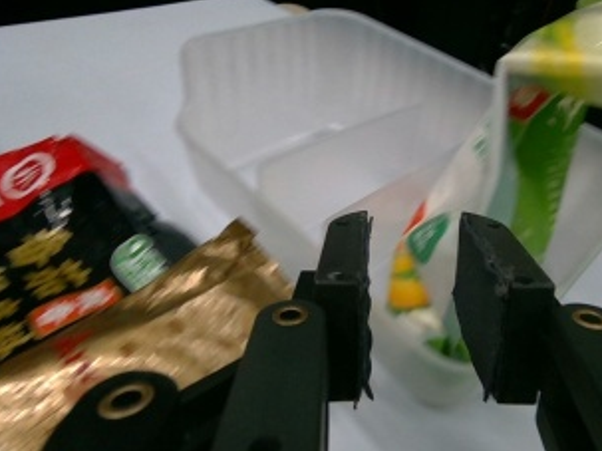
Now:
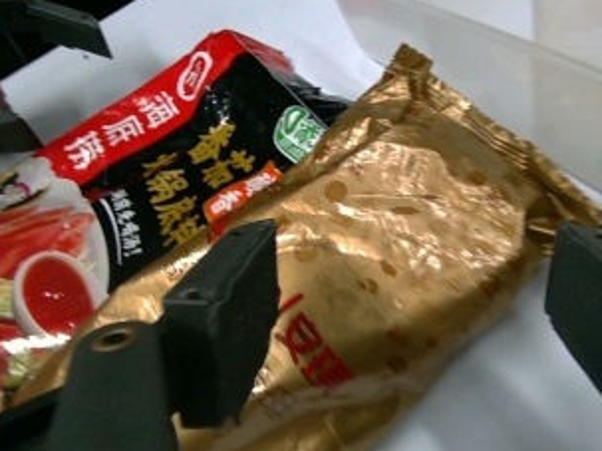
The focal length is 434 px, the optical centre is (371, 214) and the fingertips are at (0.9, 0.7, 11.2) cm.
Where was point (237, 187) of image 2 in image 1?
[67, 301]
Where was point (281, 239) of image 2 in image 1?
[129, 360]
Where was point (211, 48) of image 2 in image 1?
[54, 153]
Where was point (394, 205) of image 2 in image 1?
[217, 340]
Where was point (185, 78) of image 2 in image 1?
[15, 173]
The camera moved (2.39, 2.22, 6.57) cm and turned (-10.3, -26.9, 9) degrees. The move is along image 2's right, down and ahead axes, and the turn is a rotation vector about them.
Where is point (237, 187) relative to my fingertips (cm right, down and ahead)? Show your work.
In image 1: (67, 301)
Lens distortion: small
Corrected for the turn = (67, 301) rotated by (10.3, 26.9, -9) degrees = (320, 236)
Disparity in x = 320 - 237 = 83 px
Pixels from centre = 320 - 371 = -51 px
Depth = (focal length * move right - pixels from centre * move ahead) / disparity = (434 * 2.39 - (-51) * 6.57) / 83 = (1037.26 - (-335.07)) / 83 = 1372.33 / 83 = 16.5 cm
Right of the camera = (x - centre x) * depth / focal length = (237 - 371) * 16.5 / 434 = -5.1 cm
Down from the camera = (y - centre y) * depth / focal length = (187 - 214) * 16.5 / 434 = -1.0 cm
From the fingertips = (right, down, depth) - fingertips = (-5.1, -1.0, 16.5) - (0.9, 0.7, 11.2) = (-6.0, -1.7, 5.3) cm
Would closing now pinch that exact spot? no
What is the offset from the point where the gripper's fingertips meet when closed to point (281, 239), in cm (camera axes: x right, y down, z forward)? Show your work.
In image 1: (129, 360)
Lens distortion: small
Corrected for the turn = (129, 360) rotated by (10.3, 26.9, -9) degrees = (374, 280)
Disparity in x = 374 - 281 = 93 px
Pixels from centre = 374 - 371 = 3 px
Depth = (focal length * move right - pixels from centre * move ahead) / disparity = (434 * 2.39 - 3 * 6.57) / 93 = (1037.26 - 19.71) / 93 = 1017.55 / 93 = 10.9 cm
Right of the camera = (x - centre x) * depth / focal length = (281 - 371) * 10.9 / 434 = -2.3 cm
Down from the camera = (y - centre y) * depth / focal length = (239 - 214) * 10.9 / 434 = 0.6 cm
From the fingertips = (right, down, depth) - fingertips = (-2.3, 0.6, 10.9) - (0.9, 0.7, 11.2) = (-3.2, -0.1, -0.3) cm
Would closing now pinch that exact spot? maybe
